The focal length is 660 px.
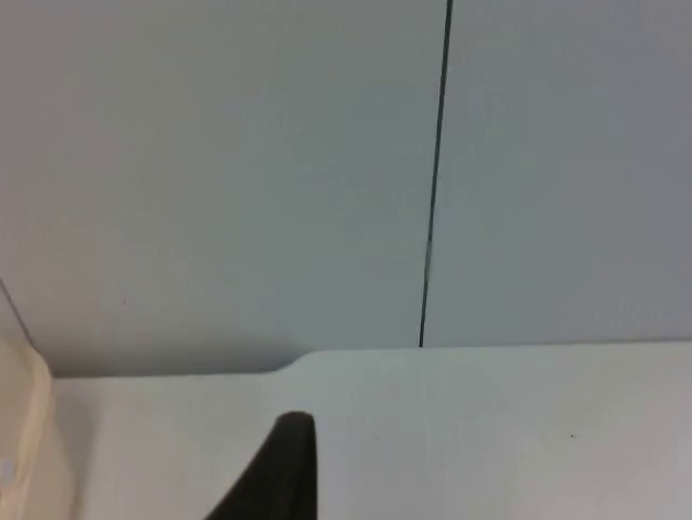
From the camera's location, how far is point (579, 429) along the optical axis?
0.622 meters

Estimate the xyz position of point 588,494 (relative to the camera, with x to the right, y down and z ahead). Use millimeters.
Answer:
(207, 201, 571)

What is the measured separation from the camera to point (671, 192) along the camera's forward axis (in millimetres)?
553

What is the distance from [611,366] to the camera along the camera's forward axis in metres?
0.680

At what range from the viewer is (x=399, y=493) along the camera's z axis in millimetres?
575

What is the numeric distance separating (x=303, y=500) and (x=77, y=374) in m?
0.700

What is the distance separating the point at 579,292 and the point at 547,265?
5.6 cm

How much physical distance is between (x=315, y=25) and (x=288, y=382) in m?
0.364

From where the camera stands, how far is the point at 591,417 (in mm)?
632

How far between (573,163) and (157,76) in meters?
0.319

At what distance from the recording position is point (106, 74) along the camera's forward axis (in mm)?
468

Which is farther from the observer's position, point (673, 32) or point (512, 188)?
point (512, 188)

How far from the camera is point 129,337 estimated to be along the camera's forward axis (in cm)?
67.6

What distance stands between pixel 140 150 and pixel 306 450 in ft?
1.495

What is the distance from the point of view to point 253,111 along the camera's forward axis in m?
0.490

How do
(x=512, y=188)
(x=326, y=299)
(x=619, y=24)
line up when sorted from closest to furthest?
(x=619, y=24)
(x=512, y=188)
(x=326, y=299)

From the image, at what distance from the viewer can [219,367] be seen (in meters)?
0.715

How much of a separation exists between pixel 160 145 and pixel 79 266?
0.539 feet

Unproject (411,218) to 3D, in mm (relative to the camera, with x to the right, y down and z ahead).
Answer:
(56, -36, 569)

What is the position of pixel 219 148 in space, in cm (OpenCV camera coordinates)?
(-9.7, -8.5, 51.2)

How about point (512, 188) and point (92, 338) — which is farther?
point (92, 338)

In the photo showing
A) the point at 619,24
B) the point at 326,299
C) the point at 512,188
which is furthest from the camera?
the point at 326,299

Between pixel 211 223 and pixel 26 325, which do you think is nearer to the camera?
pixel 211 223
